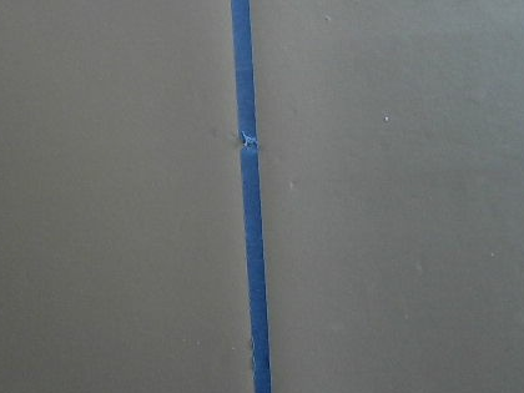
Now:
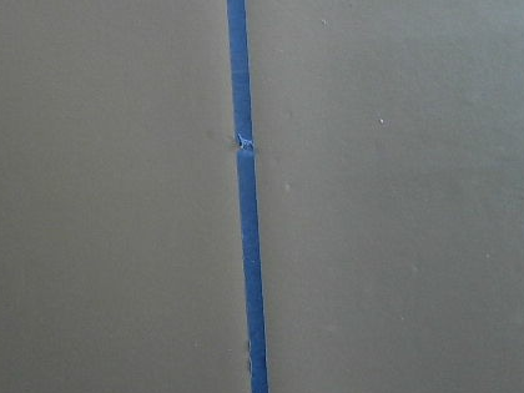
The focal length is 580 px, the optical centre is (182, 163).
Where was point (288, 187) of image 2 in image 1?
[292, 185]
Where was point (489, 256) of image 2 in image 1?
[494, 255]
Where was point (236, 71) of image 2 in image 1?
[240, 68]
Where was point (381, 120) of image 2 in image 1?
[385, 118]
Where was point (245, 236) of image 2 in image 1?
[248, 234]
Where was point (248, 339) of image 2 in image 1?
[252, 338]
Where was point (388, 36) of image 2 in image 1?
[393, 33]
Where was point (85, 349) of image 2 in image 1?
[87, 348]
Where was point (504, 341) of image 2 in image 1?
[509, 340]
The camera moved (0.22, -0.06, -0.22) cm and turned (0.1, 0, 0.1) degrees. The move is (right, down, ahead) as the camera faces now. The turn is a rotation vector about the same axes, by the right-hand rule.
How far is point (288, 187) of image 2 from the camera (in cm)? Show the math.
Same point in image 1: (292, 185)
Lens distortion: small
Without the rotation = (292, 185) rotated by (-0.1, 0, -0.1) degrees = (292, 186)
Parallax in x = 292 - 288 = 4 px, too small to triangulate
Depth: about 33.2 cm
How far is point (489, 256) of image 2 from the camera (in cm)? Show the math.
Same point in image 1: (494, 255)
Lens distortion: small
Without the rotation = (494, 255) rotated by (-0.1, 0, -0.1) degrees = (494, 255)
Parallax in x = 494 - 489 = 5 px, too small to triangulate
Depth: about 33.3 cm
